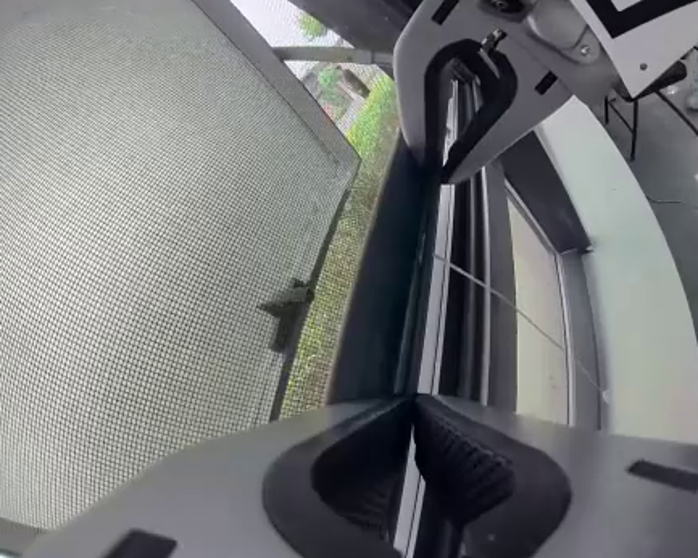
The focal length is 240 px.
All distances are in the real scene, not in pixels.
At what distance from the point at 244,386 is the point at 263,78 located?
562mm

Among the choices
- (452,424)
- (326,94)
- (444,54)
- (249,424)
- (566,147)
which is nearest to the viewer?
(452,424)

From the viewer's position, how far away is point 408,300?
0.138 metres

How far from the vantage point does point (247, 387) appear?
357 millimetres

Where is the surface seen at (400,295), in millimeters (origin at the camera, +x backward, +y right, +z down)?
(-137, 29, 10)

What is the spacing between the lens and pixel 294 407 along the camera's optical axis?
361 millimetres

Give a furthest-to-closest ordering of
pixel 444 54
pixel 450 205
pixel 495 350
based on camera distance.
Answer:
1. pixel 450 205
2. pixel 495 350
3. pixel 444 54

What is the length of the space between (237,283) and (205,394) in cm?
16.7

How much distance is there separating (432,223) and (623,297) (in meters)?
0.813

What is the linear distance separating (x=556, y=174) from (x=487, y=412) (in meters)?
0.656

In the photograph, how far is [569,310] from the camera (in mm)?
550

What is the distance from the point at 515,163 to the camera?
0.454 meters

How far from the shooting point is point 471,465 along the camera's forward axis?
58 mm

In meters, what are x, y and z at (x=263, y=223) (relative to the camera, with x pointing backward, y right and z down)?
(-0.413, -0.146, -0.093)

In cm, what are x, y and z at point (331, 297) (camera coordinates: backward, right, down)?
(-43.6, -3.2, 3.3)

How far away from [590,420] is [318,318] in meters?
0.759

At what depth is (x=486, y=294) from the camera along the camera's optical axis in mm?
152

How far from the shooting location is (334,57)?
36.7 cm

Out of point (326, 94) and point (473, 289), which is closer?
point (473, 289)

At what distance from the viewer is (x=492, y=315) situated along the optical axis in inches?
5.83

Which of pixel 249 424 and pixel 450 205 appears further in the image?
pixel 249 424

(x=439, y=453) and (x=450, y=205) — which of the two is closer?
(x=439, y=453)

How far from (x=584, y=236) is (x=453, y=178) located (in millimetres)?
786
